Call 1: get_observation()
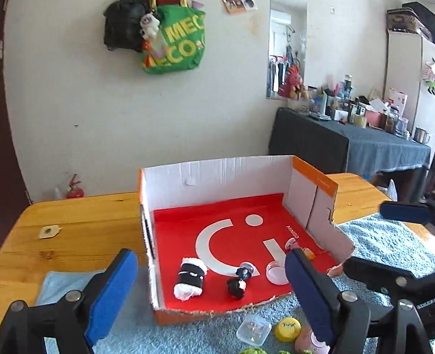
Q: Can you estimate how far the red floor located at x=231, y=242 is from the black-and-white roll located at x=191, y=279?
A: 0.117 m
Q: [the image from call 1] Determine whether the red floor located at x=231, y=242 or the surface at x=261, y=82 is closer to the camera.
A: The red floor located at x=231, y=242
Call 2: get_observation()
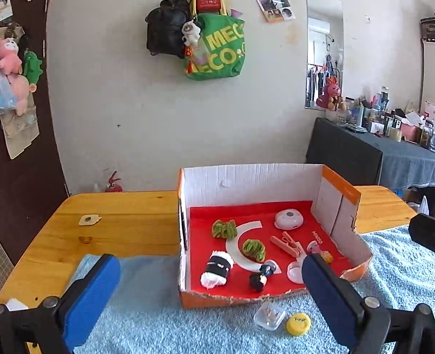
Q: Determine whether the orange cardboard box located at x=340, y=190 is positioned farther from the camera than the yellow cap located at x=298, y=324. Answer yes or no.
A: Yes
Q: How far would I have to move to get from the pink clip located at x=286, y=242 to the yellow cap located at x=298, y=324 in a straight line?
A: 0.156 m
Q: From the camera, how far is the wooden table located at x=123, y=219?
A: 0.436 m
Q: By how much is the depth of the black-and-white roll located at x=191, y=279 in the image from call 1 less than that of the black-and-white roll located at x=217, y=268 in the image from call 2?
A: 0.040 m
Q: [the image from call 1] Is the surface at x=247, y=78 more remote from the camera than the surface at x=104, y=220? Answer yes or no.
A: Yes
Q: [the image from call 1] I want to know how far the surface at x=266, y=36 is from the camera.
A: 1.220 m
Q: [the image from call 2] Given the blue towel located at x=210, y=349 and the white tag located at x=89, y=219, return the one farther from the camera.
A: The white tag
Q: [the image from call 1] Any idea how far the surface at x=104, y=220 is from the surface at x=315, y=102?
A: 1.470 m
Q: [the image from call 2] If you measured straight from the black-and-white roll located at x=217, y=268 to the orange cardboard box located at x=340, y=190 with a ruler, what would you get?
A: 0.254 m
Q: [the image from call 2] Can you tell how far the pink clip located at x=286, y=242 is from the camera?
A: 0.353 m
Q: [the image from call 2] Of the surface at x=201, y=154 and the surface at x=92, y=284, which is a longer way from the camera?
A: The surface at x=201, y=154
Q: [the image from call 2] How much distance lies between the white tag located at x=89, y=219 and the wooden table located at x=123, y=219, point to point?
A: 0.087 m
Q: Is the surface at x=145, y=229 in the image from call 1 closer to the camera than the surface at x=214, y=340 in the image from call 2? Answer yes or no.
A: No
